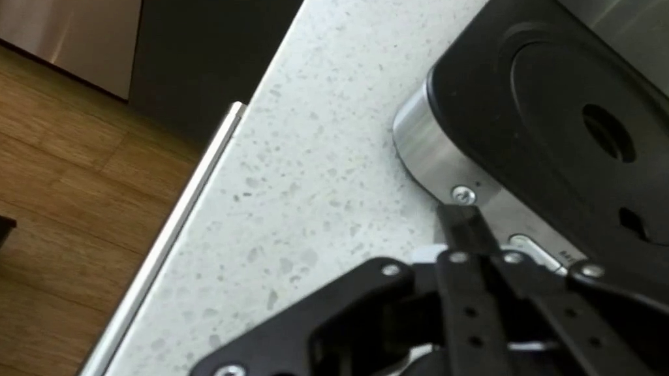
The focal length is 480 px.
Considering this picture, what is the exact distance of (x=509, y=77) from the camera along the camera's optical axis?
0.695 ft

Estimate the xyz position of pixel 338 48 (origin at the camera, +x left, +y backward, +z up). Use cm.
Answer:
(-0.2, -22.5, 6.5)

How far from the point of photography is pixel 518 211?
6.98 inches

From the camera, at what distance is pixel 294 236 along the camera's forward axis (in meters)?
0.164

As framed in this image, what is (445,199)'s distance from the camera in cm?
19.2

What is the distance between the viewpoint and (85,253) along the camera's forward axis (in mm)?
1002

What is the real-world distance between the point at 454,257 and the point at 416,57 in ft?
0.498

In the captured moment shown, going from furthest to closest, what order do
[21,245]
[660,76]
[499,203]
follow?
[21,245], [660,76], [499,203]

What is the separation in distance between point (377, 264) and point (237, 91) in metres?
0.922

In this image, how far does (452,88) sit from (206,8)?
2.523 feet

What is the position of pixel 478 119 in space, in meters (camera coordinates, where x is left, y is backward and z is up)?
(-0.057, -0.184, 0.027)

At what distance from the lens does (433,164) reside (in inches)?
7.24

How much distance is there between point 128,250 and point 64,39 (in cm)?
45.3

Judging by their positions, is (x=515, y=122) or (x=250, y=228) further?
(x=515, y=122)

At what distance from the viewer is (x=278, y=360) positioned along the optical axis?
0.295ft

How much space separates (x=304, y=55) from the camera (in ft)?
0.697

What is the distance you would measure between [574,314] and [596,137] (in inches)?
6.57

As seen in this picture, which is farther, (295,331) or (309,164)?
(309,164)

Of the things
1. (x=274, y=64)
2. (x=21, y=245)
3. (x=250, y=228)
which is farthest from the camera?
(x=21, y=245)

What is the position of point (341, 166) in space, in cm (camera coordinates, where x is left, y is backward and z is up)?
(-0.3, -18.8, 0.8)

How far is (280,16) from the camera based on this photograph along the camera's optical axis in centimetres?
82.0

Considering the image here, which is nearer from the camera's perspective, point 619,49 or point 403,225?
point 403,225

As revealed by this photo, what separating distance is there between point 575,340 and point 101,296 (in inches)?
40.83
